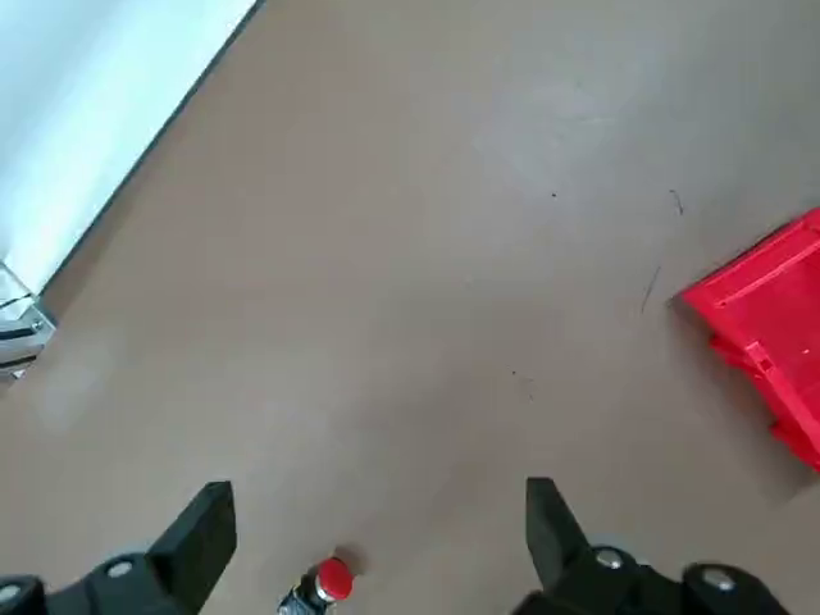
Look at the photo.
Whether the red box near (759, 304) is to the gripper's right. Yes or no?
yes
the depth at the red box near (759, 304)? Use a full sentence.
The z-distance from the camera to the red box near (759, 304) is 37.7 centimeters.
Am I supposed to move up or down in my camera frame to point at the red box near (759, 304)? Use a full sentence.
Going by the hand-eye camera, the hand must shift toward the red box near (759, 304) up.
